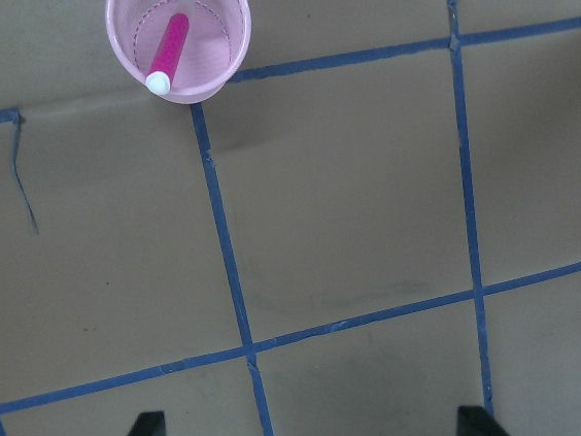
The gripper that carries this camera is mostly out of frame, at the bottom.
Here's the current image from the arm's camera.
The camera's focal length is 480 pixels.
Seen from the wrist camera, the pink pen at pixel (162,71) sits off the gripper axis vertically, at 150 mm up.
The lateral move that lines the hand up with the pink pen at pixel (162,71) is 80 mm left.
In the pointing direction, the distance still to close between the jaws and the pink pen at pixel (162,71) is 151 mm.
